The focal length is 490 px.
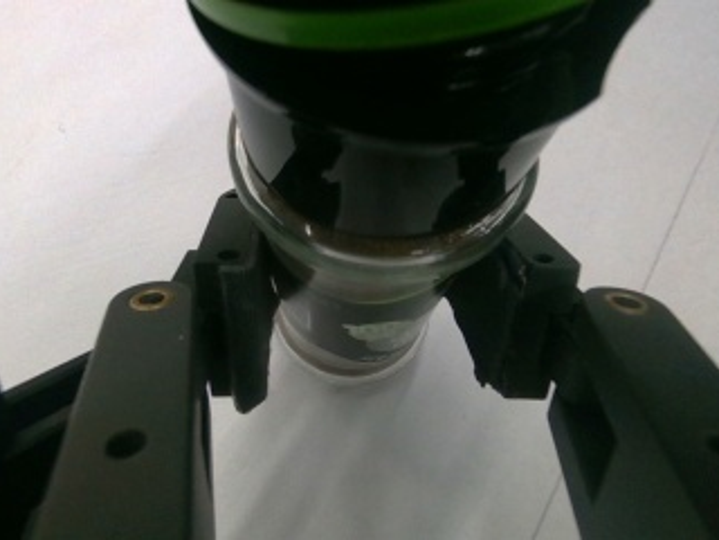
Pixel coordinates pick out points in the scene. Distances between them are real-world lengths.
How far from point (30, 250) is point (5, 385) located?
42 millimetres

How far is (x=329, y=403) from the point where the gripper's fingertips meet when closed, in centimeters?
4.8

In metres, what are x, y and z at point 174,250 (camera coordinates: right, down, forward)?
(-0.058, -0.006, 0.149)

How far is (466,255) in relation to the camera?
6.2cm

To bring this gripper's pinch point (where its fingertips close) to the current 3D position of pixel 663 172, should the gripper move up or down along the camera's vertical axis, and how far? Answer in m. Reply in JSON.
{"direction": "up", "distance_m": 0.029}

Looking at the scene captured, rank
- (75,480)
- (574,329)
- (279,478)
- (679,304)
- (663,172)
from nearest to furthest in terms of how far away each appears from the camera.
(75,480)
(574,329)
(279,478)
(679,304)
(663,172)

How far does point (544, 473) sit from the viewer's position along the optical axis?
12.8 centimetres

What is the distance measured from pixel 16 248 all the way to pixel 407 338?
0.422ft

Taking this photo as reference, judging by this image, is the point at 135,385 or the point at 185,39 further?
the point at 185,39

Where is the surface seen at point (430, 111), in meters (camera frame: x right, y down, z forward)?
(0.005, -0.012, 0.039)

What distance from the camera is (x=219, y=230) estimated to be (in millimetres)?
72

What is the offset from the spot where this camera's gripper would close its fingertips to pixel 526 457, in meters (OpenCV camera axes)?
(0.045, 0.054, 0.022)

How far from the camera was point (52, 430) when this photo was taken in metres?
0.048

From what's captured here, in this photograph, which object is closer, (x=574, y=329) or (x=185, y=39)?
(x=574, y=329)

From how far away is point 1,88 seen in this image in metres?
0.173

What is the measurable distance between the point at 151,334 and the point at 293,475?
0.288ft

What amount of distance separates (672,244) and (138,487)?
0.564ft

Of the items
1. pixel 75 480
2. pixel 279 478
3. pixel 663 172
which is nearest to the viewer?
pixel 75 480

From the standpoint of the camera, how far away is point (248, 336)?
6.5 cm

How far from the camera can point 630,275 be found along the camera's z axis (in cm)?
15.4

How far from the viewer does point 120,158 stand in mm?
162

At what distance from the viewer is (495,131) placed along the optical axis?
41 millimetres

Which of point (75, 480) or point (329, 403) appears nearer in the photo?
point (75, 480)

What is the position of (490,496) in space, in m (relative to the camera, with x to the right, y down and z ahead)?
(0.033, 0.057, 0.125)

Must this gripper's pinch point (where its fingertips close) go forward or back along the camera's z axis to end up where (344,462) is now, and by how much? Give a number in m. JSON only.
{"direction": "forward", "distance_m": 0.019}

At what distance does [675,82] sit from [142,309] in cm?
21.1

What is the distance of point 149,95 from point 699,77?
0.207 m
